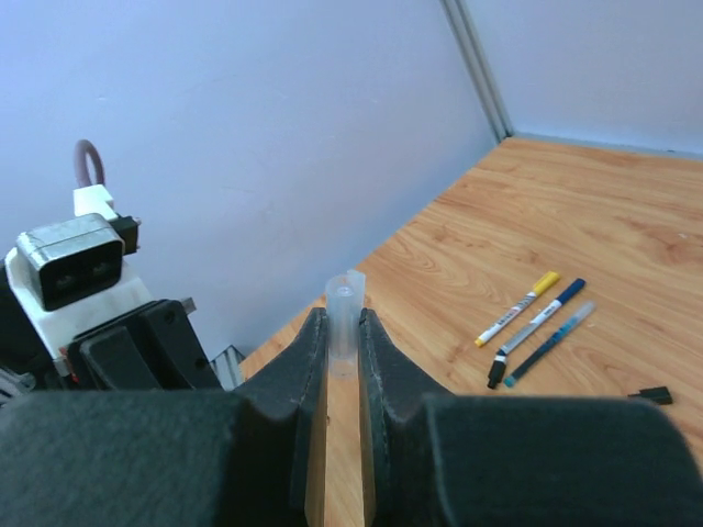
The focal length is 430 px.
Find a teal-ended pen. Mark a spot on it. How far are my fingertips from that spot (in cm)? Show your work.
Where the fingertips would meet: pixel (329, 317), depth ≈ 14.9 cm
Teal-ended pen: pixel (589, 306), depth ≈ 49.8 cm
Ahead = object depth - fingertip depth = 49.8 - 14.9 = 34.9 cm
Right of the fingertips ≈ 28.9 cm
Down from the fingertips ≈ 3.5 cm
Distance = sqrt(ahead^2 + right^2 + down^2) = sqrt(34.9^2 + 28.9^2 + 3.5^2) = 45.4 cm
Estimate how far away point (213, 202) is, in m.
0.74
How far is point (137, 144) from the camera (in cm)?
66.8
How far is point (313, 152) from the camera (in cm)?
78.7
